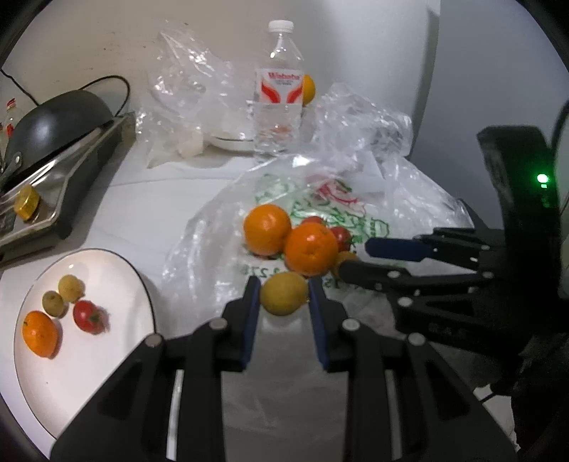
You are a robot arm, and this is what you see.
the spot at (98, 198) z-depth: 25.1 centimeters
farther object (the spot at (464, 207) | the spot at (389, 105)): the spot at (389, 105)
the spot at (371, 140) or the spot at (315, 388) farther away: the spot at (371, 140)
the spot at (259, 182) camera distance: 22.8 centimeters
